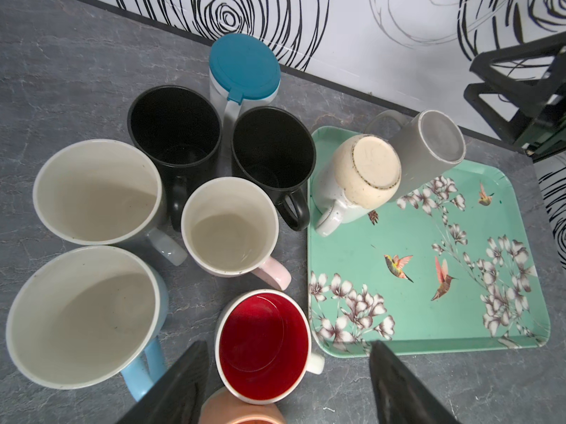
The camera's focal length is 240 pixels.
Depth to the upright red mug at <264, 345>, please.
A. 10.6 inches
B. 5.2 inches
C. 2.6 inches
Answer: A
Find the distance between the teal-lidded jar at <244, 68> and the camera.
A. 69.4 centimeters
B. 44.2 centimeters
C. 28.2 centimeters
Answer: C
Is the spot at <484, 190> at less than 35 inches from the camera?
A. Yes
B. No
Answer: A
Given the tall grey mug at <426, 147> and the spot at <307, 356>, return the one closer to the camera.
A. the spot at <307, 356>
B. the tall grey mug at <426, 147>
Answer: A
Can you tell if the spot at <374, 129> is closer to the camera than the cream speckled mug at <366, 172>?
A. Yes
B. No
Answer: B
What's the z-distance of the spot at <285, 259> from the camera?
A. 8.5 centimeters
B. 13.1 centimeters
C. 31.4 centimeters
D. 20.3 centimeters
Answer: C
